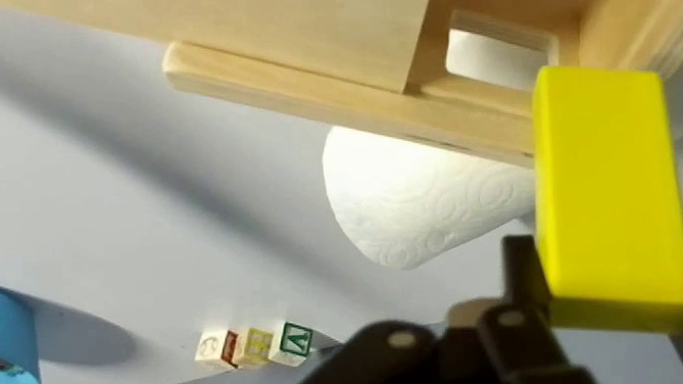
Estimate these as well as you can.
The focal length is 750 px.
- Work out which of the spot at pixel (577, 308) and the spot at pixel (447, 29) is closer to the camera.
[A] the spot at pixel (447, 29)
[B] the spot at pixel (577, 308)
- B
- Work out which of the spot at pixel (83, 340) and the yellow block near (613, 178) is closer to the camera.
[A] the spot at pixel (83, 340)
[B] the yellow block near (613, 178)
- B
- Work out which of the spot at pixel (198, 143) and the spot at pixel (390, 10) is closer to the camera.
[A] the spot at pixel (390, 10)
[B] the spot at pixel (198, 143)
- A
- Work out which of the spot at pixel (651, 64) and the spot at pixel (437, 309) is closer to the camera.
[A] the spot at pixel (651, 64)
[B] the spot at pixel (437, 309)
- A
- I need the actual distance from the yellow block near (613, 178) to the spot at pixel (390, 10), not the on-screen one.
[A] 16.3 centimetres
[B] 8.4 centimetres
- B
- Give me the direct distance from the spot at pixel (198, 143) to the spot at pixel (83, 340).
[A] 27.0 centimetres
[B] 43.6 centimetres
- B
